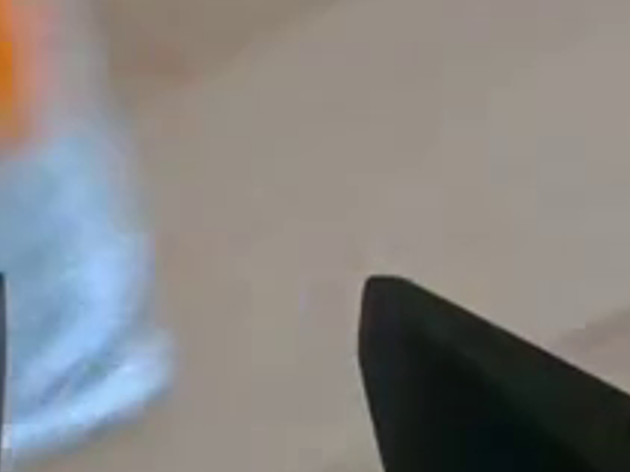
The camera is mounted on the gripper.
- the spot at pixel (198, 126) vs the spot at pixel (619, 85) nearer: the spot at pixel (198, 126)
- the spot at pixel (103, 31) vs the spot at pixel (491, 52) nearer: the spot at pixel (103, 31)
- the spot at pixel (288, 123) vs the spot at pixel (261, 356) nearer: the spot at pixel (288, 123)
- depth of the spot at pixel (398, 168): 17.2 cm
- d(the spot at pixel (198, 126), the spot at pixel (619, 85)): 7.9 cm
